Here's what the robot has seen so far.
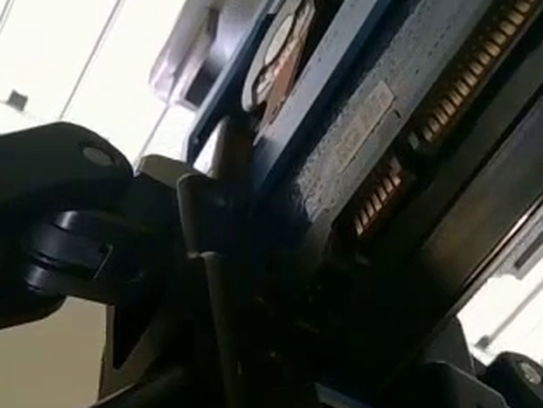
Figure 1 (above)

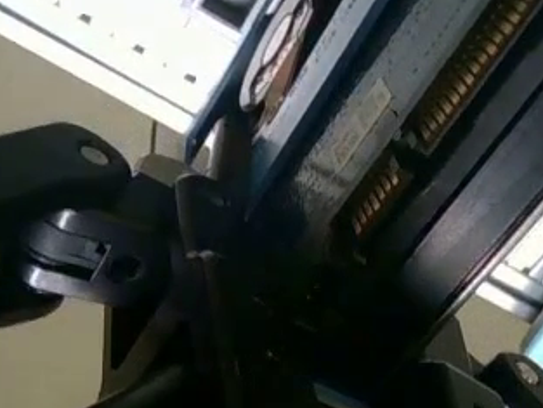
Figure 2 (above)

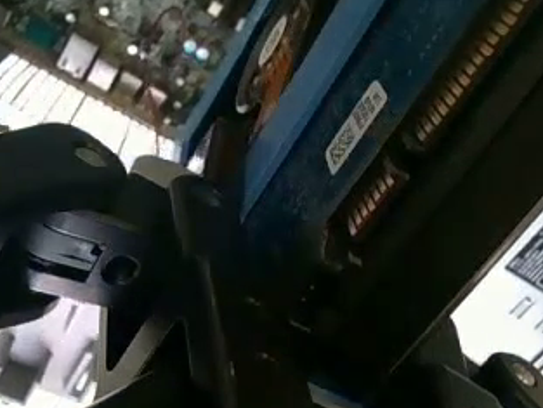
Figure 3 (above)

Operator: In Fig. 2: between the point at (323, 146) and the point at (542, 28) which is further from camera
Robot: The point at (323, 146)
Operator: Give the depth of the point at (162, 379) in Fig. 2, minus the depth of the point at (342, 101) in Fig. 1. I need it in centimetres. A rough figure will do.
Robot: -4 cm
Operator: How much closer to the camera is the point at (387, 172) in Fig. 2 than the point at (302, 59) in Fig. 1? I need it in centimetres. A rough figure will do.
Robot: 5 cm
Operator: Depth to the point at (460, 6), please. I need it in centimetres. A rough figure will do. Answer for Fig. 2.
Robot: 10 cm
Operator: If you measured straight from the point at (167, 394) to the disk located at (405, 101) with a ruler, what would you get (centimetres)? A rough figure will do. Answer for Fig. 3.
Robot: 5 cm
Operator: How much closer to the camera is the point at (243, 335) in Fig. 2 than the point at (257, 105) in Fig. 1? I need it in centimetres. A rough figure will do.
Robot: 8 cm
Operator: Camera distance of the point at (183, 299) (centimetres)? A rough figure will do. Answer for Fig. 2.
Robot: 9 cm
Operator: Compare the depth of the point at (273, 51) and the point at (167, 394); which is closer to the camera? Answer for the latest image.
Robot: The point at (167, 394)
